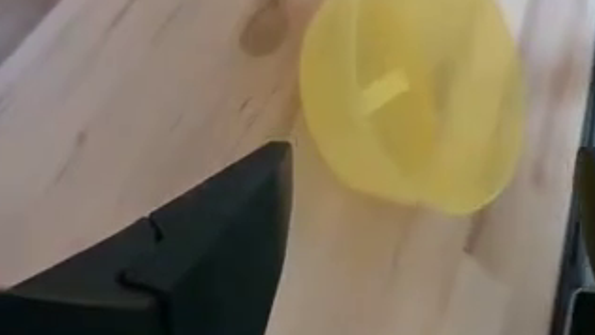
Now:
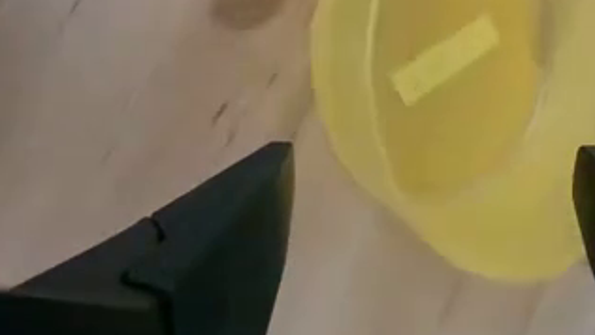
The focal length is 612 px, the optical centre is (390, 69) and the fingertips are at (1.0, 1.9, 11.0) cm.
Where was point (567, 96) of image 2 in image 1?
[459, 136]
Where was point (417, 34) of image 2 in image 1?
[369, 70]
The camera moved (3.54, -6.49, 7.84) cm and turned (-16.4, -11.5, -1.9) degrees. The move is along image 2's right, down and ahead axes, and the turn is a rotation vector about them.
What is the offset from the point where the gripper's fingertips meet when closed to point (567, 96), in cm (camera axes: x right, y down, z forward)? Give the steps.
Same point in image 1: (459, 136)
Lens distortion: small
With the camera's turn undone = (459, 136) rotated by (16.4, 11.5, 1.9) degrees = (591, -38)
Disparity in y = -38 - 96 = -134 px
Pixels from centre = -38 - 69 = -107 px
Depth = (focal length * move down - pixels from centre * move ahead) / disparity = (612 * (-6.49) - (-107) * 7.84) / (-134) = (-3971.88 - (-838.88)) / (-134) = -3133 / (-134) = 23.4 cm
Right of the camera = (x - centre x) * depth / focal length = (567 - 390) * 23.4 / 612 = 6.8 cm
Down from the camera = (y - centre y) * depth / focal length = (96 - 69) * 23.4 / 612 = 1.0 cm
From the fingertips = (right, down, depth) - fingertips = (6.8, 1.0, 23.4) - (1.0, 1.9, 11.0) = (5.8, -0.9, 12.4) cm
If I closed now, would that point be between the fingertips? no
